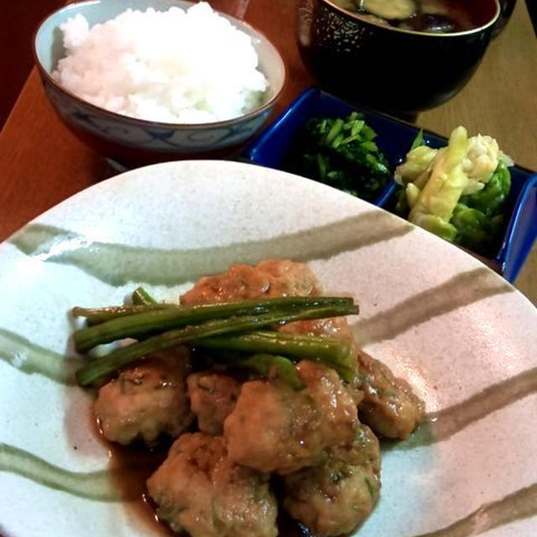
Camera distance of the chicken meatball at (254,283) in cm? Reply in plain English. About 42 cm.
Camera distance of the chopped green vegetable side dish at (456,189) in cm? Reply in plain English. About 52 cm.
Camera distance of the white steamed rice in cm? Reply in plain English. About 50 cm.
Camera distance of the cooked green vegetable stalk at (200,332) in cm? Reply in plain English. About 40 cm.
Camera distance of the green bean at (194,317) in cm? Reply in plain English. About 40 cm.
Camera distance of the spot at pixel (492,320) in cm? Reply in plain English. About 44 cm.
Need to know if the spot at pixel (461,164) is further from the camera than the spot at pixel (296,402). yes
